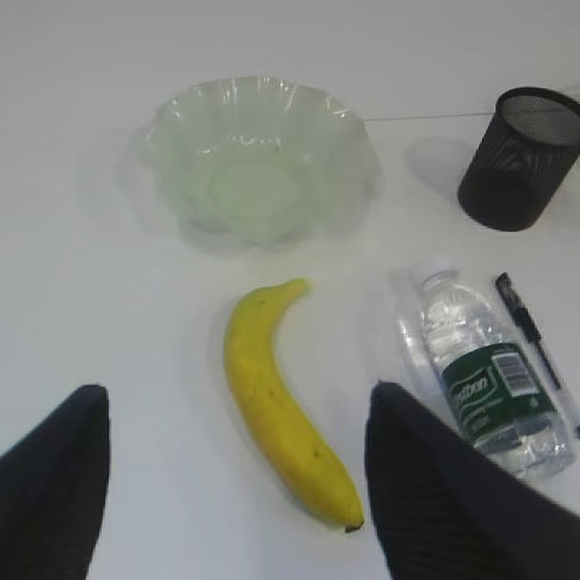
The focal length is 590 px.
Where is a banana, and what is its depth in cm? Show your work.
Position in the image: (283, 405)
Endpoints: (257, 289), (312, 514)
Apparent size = sqrt((312 - 257)**2 + (514 - 289)**2) = 232 px
Physical size ~ 16.6 cm
Depth = focal length * physical size / apparent size = 590 * 16.6 / 232 = 42.2 cm
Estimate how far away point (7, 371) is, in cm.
44.6
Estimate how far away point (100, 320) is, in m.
0.478
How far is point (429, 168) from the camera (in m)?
0.609
